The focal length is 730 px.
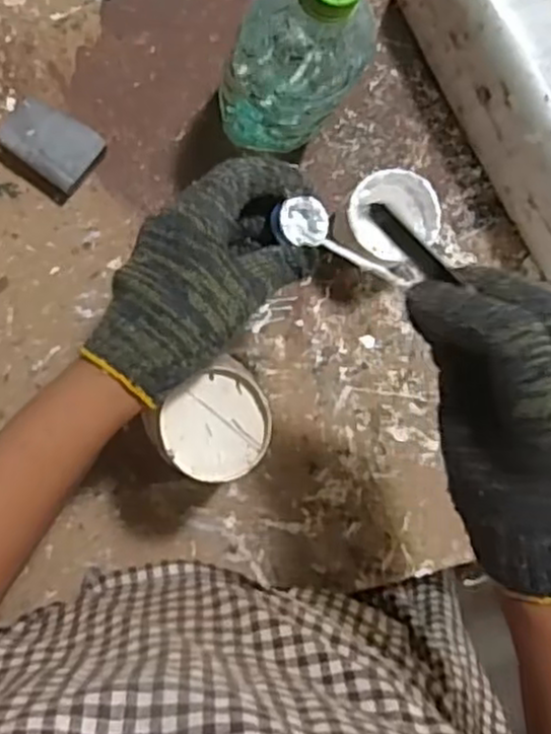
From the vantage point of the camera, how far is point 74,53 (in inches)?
20.20

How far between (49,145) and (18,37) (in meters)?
0.10

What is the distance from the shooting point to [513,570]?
0.35 metres

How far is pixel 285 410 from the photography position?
1.792 feet

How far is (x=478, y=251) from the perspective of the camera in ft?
1.86

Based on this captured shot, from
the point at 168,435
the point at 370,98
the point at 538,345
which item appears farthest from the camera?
the point at 370,98

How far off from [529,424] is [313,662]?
0.14 meters

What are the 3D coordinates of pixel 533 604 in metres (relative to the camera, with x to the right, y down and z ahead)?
(0.111, 0.099, 0.360)

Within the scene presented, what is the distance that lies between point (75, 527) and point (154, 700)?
0.27 metres

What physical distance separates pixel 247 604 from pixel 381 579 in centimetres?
19.5

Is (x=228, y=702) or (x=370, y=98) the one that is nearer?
(x=228, y=702)

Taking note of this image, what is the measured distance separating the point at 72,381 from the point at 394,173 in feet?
0.86

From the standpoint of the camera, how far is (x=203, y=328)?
14.68 inches

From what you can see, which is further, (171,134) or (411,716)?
(171,134)

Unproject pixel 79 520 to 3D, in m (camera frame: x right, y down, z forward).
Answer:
(-0.137, 0.102, 0.523)

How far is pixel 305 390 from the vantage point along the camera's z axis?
0.55m

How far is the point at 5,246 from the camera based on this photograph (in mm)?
510

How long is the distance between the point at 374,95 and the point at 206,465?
0.32 meters

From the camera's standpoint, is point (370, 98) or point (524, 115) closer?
point (524, 115)

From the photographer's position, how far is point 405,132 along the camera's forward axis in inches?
21.99

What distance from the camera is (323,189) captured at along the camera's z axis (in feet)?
1.80

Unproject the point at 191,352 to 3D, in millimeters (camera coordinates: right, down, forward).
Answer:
(-44, -9, 373)

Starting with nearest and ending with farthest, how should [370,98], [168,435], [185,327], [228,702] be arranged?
[228,702] < [185,327] < [168,435] < [370,98]
